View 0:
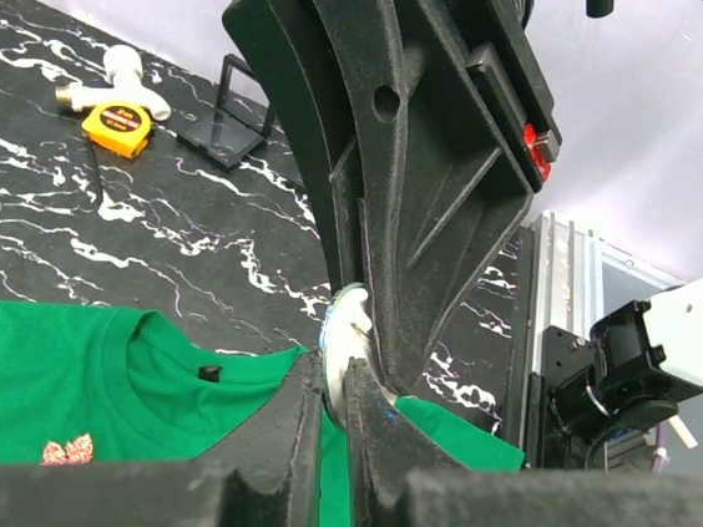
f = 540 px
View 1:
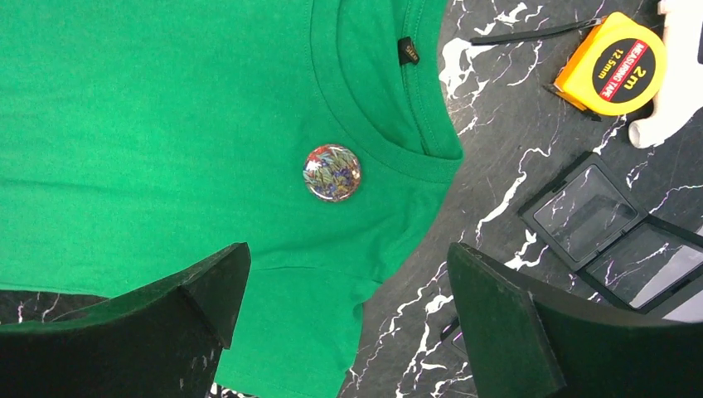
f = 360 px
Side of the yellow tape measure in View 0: left.
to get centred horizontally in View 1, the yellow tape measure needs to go left.
